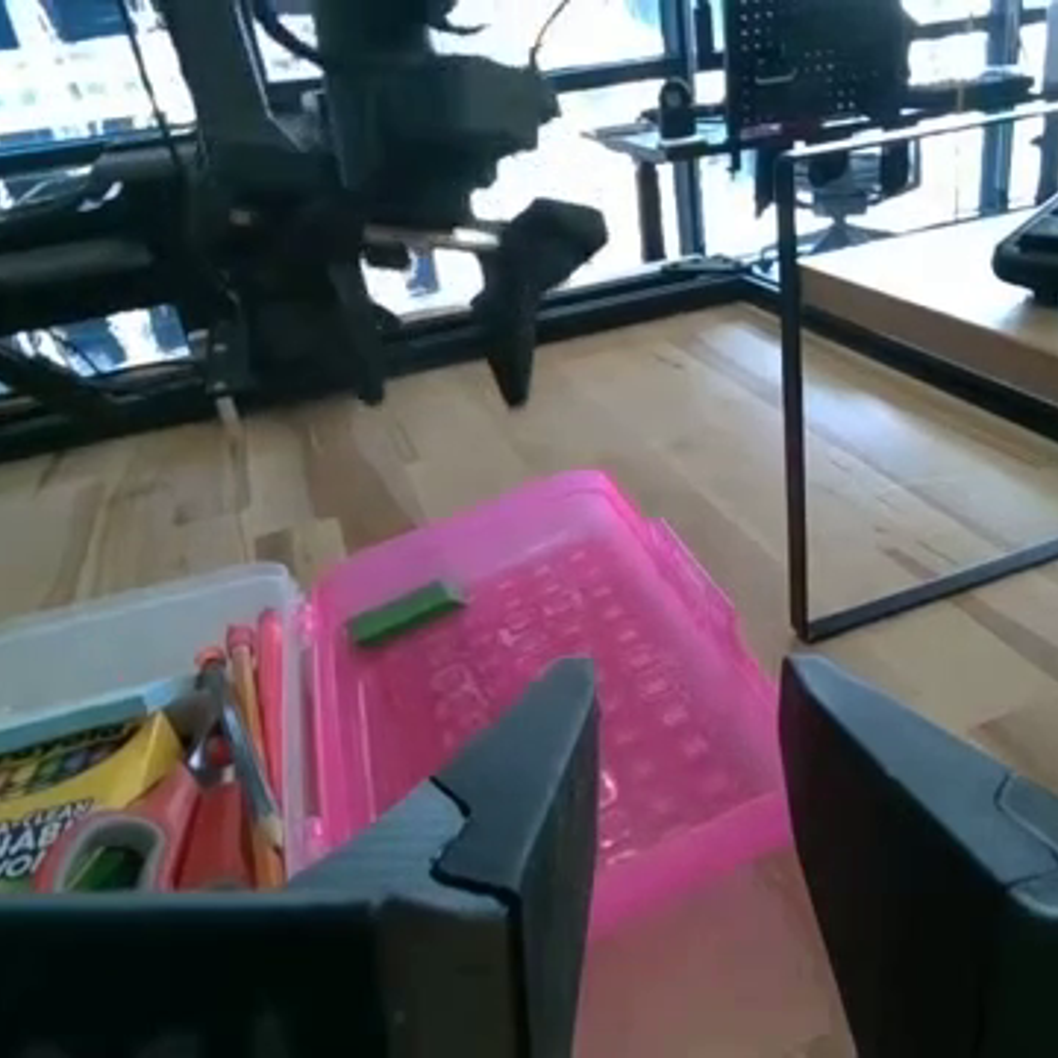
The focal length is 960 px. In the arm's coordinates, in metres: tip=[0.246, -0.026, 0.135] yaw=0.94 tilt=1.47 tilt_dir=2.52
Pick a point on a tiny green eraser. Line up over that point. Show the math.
Tiny green eraser: pixel (395, 618)
Where the gripper would land: below the image
Gap right in the image ≈ -0.119 m
Gap up in the image ≈ 0.253 m
Image right, in the arm's axes = (cos(yaw), sin(yaw)) = (cos(0.94), sin(0.94)) = (0.590, 0.808)
Image up, in the arm's axes = (-sin(yaw), cos(yaw)) = (-0.808, 0.590)
Move = gap right × image right + gap up × image up = -0.119 × (0.590, 0.808) + 0.253 × (-0.808, 0.590) = (-0.275, 0.053) m
Target = tip + move = (0.246, -0.026) + (-0.275, 0.053) = (-0.029, 0.027) m
Distance to move = √((-0.275)² + 0.053²) = 0.280 m
Lined up to begin with (within 0.02 m)? 0.280 ≥ 0.02, so no
